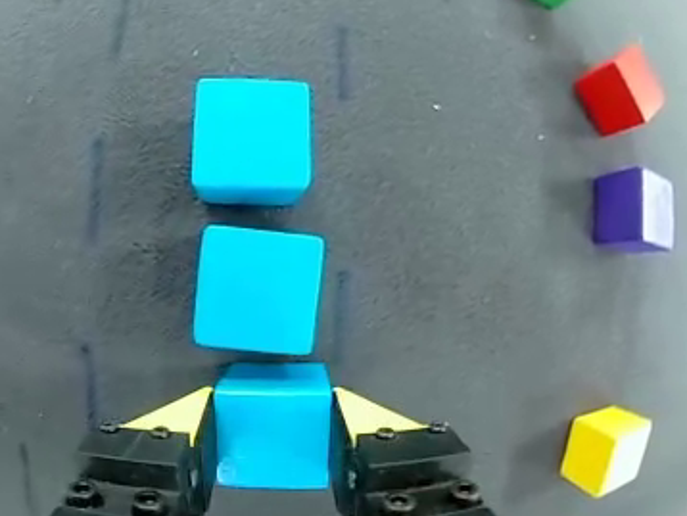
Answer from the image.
**Which of point column 64, row 273 and point column 369, row 422 is the camera farther from?**
Point column 64, row 273.

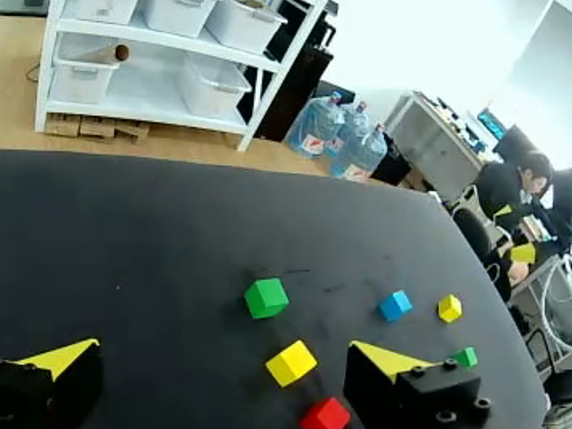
**Which of point column 449, row 150 and the red cube near column 323, row 420 is the camera farther from?**
Point column 449, row 150.

